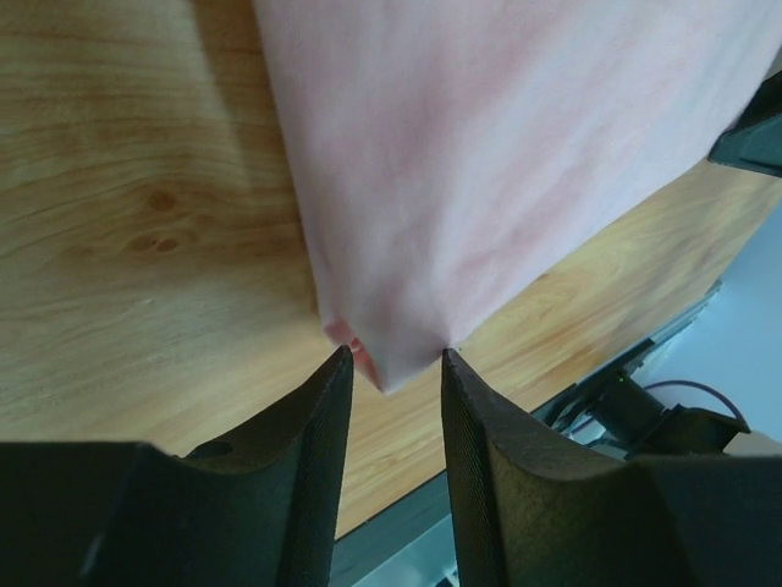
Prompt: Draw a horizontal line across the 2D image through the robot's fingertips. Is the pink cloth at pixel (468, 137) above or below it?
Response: Above.

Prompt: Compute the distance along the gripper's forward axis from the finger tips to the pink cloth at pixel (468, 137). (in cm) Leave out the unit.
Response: 2.1

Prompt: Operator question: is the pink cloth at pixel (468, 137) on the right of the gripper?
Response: Yes.

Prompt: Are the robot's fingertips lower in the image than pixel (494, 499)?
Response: No.

